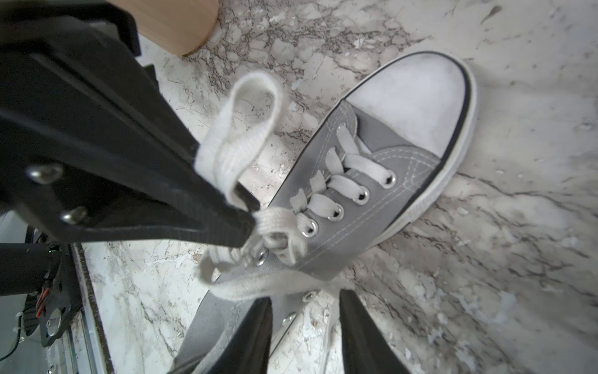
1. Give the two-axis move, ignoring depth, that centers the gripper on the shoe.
right 4.2 centimeters, then up 4.8 centimeters
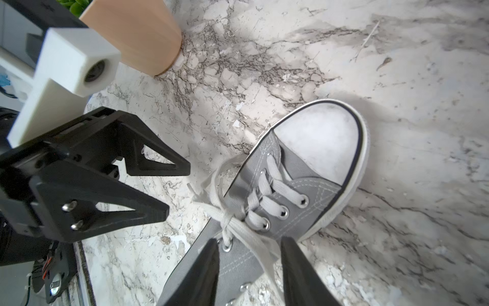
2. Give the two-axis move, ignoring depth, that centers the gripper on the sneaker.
right 3.7 centimeters, then up 1.2 centimeters
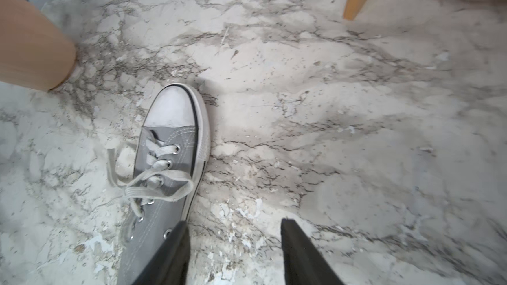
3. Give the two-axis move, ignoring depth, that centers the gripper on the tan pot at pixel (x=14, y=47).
left 31.4 centimeters, then up 5.4 centimeters
